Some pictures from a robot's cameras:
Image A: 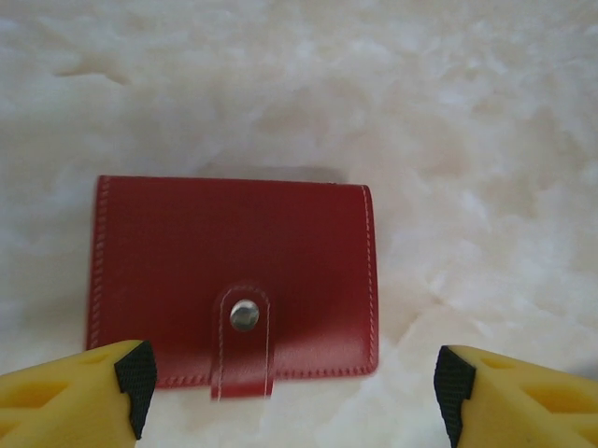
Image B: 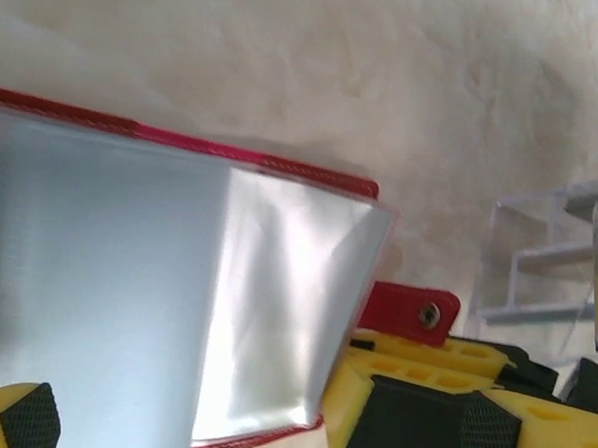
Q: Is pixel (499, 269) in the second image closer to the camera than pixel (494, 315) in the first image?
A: No
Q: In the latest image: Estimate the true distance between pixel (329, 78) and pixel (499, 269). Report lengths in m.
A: About 0.166 m
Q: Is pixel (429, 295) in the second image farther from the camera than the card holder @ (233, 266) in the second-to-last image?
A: Yes
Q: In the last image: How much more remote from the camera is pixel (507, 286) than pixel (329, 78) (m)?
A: About 0.109 m
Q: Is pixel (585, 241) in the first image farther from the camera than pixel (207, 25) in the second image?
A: Yes
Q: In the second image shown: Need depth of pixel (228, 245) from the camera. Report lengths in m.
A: About 0.142 m
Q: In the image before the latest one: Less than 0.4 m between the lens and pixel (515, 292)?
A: Yes
